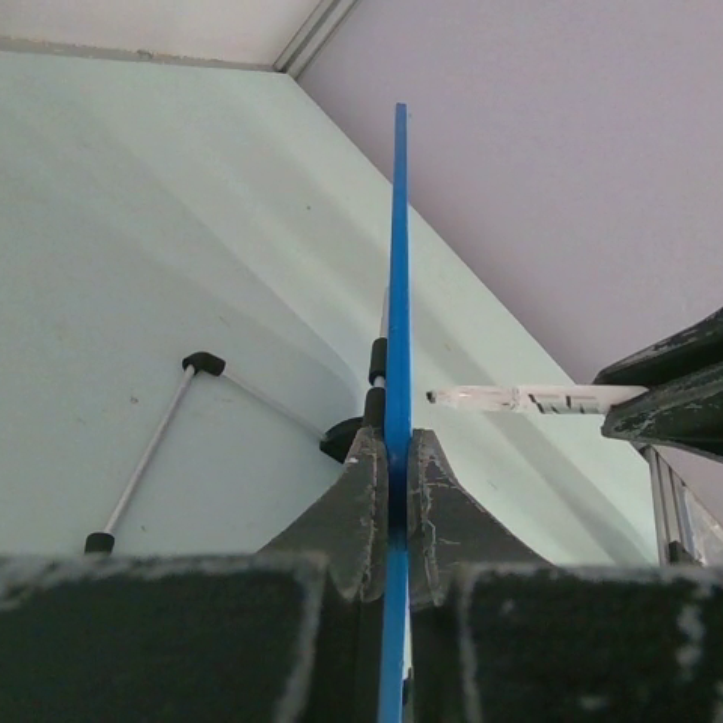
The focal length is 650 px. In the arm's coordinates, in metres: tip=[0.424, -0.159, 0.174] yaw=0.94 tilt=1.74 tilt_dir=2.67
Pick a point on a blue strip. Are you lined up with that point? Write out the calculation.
Blue strip: pixel (398, 420)
Spot straight below the gripper: (79, 715)
Offset right in the image: about -0.007 m, after correcting for the viewing angle (in raw pixels, the point is right of the landing spot)
Offset up in the image: about -0.003 m
Image right, in the arm's axes = (cos(yaw), sin(yaw)) = (cos(0.94), sin(0.94)) = (0.590, 0.808)
Image up, in the arm's axes = (-sin(yaw), cos(yaw)) = (-0.808, 0.590)
Move = offset right * image right + offset up * image up = -0.007 * (0.590, 0.808) + (-0.003) * (-0.808, 0.590) = (-0.002, -0.007) m
New position = tip + move = (0.424, -0.159) + (-0.002, -0.007) = (0.422, -0.166) m
Distance to move = sqrt((-0.002)^2 + (-0.007)^2) = 0.007 m
Lined up (within 0.02 m)? 0.007 < 0.02, so yes
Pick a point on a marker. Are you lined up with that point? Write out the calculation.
Marker: pixel (535, 398)
Spot straight below the gripper: (79, 715)
Offset right in the image: about 0.059 m
Offset up in the image: about 0.063 m
Image right, in the arm's axes = (cos(yaw), sin(yaw)) = (cos(0.94), sin(0.94)) = (0.590, 0.808)
Image up, in the arm's axes = (-sin(yaw), cos(yaw)) = (-0.808, 0.590)
Move = offset right * image right + offset up * image up = 0.059 * (0.590, 0.808) + 0.063 * (-0.808, 0.590) = (-0.016, 0.085) m
New position = tip + move = (0.424, -0.159) + (-0.016, 0.085) = (0.408, -0.074) m
Distance to move = sqrt((-0.016)^2 + 0.085^2) = 0.086 m
Lined up (within 0.02 m)? 0.086 >= 0.02, so no
